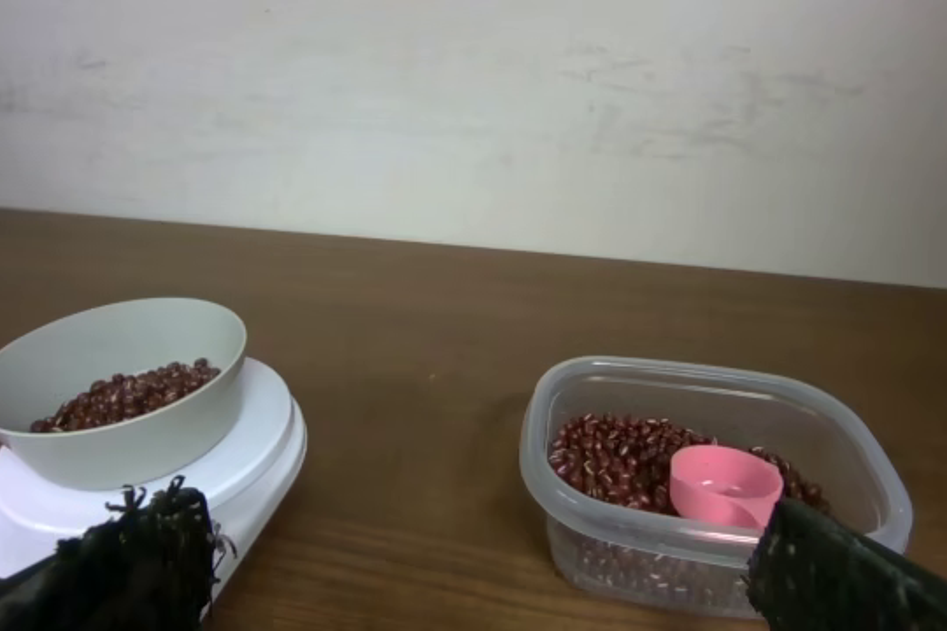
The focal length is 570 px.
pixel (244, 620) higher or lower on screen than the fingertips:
Lower.
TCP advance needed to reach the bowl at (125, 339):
222 mm.
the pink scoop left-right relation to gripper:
Right.
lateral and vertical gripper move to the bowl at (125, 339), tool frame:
Left by 217 mm, down by 79 mm.
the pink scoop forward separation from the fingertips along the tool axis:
136 mm.
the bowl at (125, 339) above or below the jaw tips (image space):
Above.
